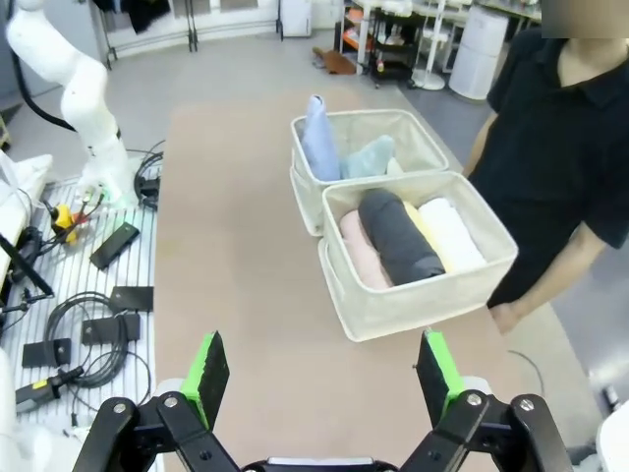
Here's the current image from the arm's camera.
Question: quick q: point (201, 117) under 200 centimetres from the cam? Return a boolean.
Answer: true

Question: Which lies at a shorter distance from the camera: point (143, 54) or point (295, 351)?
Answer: point (295, 351)

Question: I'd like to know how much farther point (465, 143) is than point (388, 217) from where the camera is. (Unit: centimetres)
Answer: 190.1 centimetres

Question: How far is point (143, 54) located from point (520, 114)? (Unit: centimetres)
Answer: 425.6 centimetres

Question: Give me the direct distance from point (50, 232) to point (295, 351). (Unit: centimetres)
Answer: 82.5 centimetres

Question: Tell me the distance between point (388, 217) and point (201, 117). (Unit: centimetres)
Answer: 69.3 centimetres

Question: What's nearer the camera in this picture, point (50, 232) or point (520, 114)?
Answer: point (520, 114)

